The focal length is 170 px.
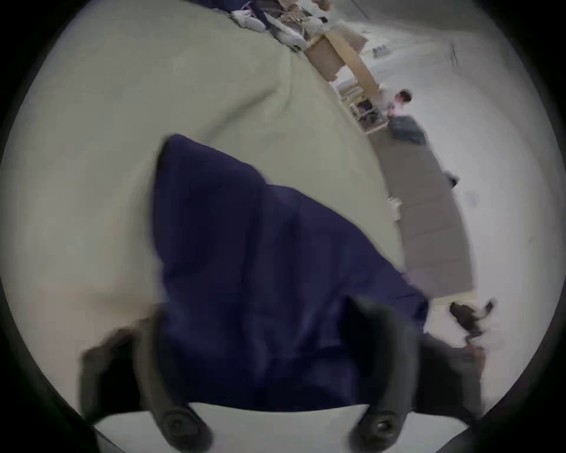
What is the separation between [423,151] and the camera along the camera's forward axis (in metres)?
0.70

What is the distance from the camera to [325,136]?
1.037 feet

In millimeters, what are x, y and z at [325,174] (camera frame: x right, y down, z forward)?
(71, -88, 266)

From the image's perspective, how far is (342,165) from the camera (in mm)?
344

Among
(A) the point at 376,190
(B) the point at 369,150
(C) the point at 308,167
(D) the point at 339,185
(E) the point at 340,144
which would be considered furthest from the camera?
(B) the point at 369,150

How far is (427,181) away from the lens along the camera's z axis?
672 mm

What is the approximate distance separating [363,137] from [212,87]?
0.98m

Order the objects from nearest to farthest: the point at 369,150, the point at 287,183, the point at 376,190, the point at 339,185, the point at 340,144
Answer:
the point at 287,183, the point at 339,185, the point at 340,144, the point at 376,190, the point at 369,150

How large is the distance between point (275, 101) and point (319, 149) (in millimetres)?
112

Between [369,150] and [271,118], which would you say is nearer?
[271,118]

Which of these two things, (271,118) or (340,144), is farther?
(340,144)

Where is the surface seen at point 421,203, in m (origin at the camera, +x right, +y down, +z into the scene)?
(0.732, -0.124, 0.685)

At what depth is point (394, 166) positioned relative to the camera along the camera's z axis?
846 millimetres

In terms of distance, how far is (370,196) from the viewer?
473 mm

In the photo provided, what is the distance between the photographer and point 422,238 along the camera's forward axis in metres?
0.65

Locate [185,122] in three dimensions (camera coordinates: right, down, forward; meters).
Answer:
(-0.079, -0.085, 0.104)

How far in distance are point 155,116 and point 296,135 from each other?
190mm

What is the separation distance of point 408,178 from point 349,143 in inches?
23.12

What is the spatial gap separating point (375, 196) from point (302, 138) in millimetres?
420

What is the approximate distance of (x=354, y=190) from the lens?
36.2cm

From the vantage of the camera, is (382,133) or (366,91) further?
(382,133)

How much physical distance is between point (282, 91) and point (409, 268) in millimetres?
892

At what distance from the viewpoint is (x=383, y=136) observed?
925mm
